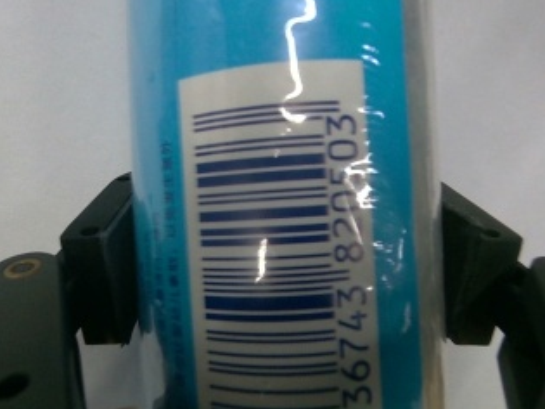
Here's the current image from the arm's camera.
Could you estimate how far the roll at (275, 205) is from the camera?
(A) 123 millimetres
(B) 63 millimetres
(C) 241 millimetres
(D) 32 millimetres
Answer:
B
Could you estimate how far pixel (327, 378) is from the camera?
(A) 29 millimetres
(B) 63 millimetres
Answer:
B
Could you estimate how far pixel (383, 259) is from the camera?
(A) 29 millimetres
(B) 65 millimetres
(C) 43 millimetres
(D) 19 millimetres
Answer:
B
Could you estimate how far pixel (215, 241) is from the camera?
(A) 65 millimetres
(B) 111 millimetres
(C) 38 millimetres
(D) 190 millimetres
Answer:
A
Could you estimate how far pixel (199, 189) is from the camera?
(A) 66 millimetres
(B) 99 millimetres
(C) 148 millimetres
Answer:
A
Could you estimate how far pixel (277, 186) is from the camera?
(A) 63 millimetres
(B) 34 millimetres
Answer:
A
